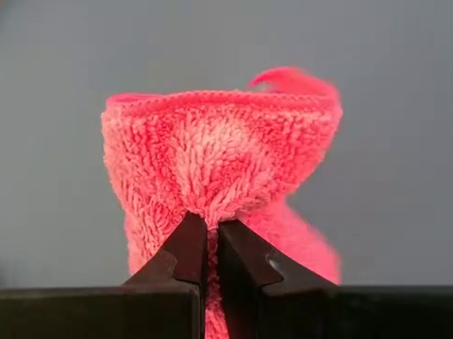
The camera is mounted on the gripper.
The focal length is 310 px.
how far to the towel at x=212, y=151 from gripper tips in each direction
right: 0.000 m, up: 0.028 m, forward: 0.001 m

